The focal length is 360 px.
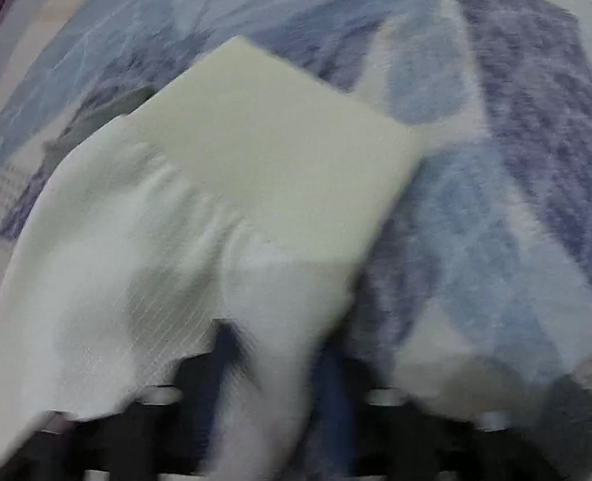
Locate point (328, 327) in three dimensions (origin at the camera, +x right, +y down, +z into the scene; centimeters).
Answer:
(0.9, 2.3, 9.1)

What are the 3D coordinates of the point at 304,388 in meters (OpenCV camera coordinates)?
(0.003, 0.041, 0.091)

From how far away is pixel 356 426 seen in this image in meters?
0.068

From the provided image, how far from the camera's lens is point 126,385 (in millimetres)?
96

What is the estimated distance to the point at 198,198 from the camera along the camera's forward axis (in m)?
0.100

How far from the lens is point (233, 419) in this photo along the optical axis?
0.089m

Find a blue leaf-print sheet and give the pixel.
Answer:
(527,39)

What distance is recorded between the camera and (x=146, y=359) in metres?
0.096

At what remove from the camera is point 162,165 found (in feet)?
0.337

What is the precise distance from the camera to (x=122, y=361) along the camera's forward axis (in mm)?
97

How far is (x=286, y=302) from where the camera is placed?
9.2 centimetres

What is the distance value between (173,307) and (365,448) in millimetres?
66

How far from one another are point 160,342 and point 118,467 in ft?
0.162
